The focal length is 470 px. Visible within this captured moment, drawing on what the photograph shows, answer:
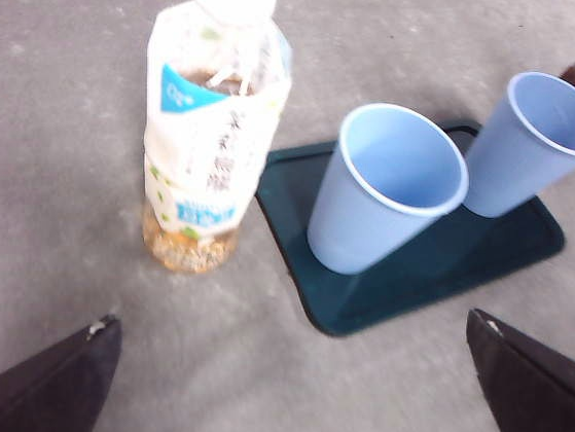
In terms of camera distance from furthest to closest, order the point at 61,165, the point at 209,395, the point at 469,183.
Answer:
the point at 469,183 > the point at 61,165 > the point at 209,395

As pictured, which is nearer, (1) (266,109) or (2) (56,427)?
(2) (56,427)

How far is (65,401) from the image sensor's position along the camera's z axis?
98 mm

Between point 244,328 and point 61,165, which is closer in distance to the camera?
point 244,328

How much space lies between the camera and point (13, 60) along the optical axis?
1.279 feet

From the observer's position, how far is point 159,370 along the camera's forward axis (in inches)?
11.58

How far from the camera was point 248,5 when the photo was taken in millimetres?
174

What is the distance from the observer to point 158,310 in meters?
0.313

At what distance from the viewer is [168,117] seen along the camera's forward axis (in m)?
0.209

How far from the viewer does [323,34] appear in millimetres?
525

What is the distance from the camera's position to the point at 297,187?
39.4cm

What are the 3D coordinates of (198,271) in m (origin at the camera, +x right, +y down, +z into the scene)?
(-0.063, 0.039, 0.328)

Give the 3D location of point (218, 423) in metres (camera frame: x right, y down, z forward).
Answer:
(-0.042, 0.126, 0.287)

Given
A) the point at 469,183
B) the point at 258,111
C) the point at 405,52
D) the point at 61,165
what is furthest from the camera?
the point at 405,52

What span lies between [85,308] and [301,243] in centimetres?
15.8

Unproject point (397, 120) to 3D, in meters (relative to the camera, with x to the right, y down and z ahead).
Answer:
(0.074, -0.064, 0.315)

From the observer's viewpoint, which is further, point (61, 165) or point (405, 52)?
point (405, 52)

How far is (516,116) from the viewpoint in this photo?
34.5cm

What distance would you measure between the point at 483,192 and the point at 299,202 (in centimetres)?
16.4

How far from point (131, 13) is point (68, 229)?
244 mm

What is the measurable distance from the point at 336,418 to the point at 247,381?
64 mm

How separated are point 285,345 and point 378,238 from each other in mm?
99

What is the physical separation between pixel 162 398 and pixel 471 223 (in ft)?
0.982
